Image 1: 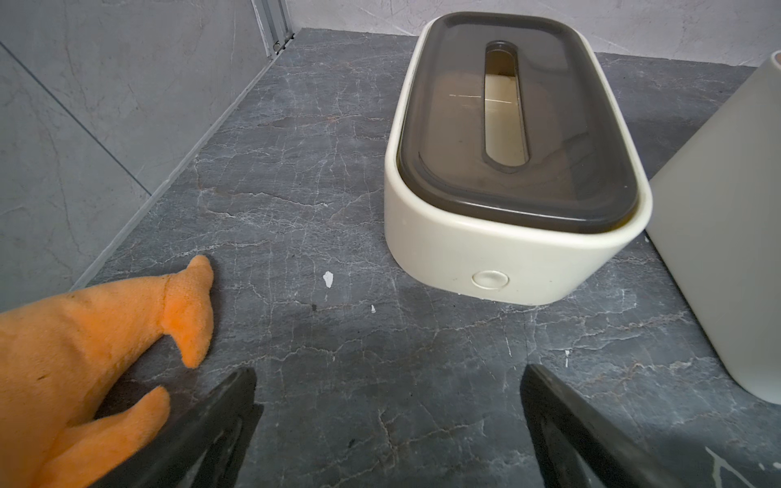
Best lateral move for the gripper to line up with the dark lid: right.
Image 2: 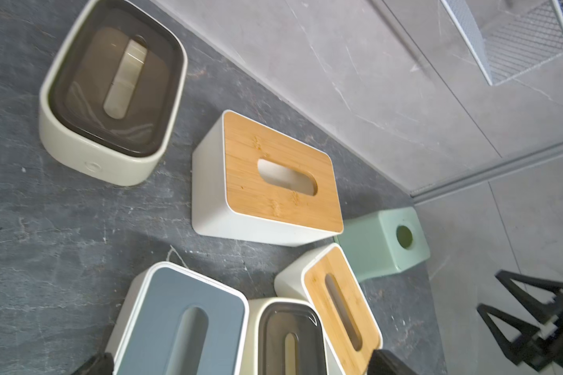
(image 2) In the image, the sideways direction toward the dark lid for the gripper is left.
